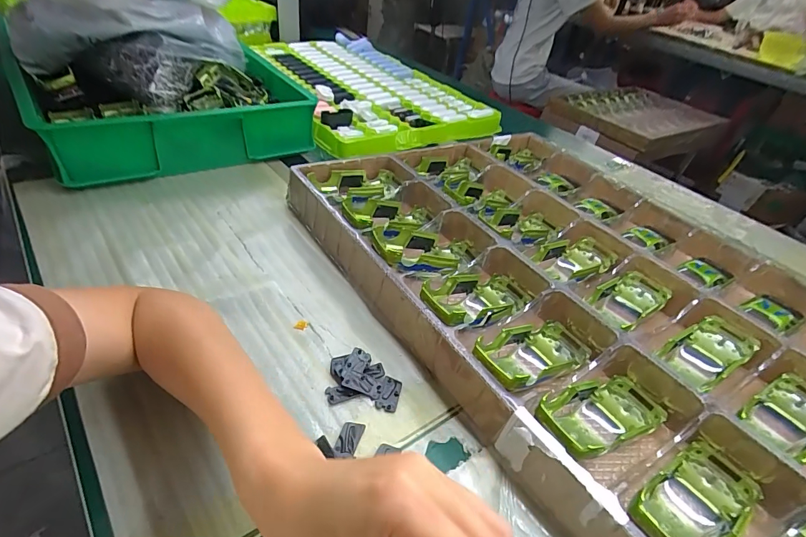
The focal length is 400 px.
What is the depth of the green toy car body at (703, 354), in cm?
40.4
